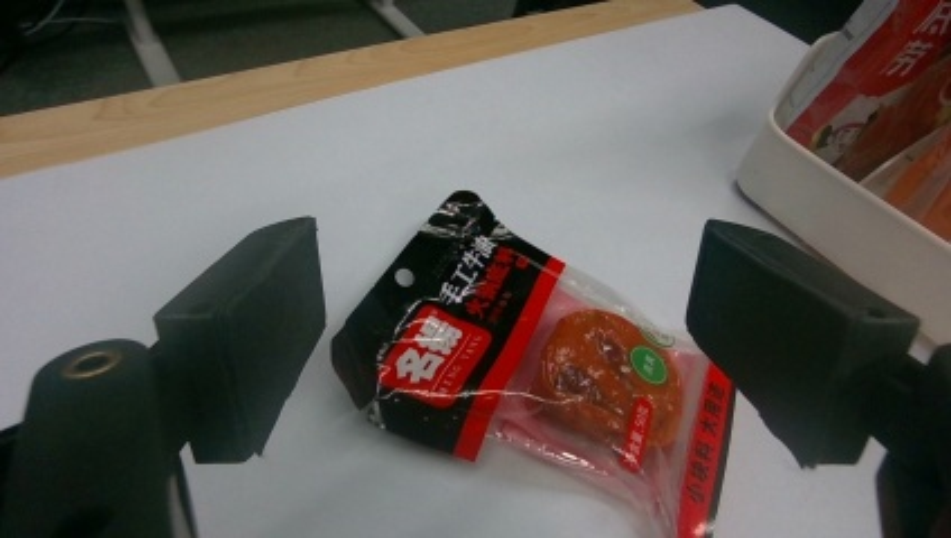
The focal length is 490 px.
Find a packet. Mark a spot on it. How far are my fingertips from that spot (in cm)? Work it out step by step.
Where the fingertips would meet: at (496, 248), depth: about 10.8 cm
Packet: at (490, 348), depth: about 19.4 cm
Ahead = object depth - fingertip depth = 19.4 - 10.8 = 8.6 cm
Right of the fingertips: about 0.1 cm
Down from the fingertips: about 3.6 cm
Straight-line distance = sqrt(ahead^2 + right^2 + down^2) = sqrt(8.6^2 + 0.1^2 + 3.6^2) = 9.3 cm
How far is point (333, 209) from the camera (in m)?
0.244
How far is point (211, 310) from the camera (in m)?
0.065
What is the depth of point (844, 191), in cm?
25.5
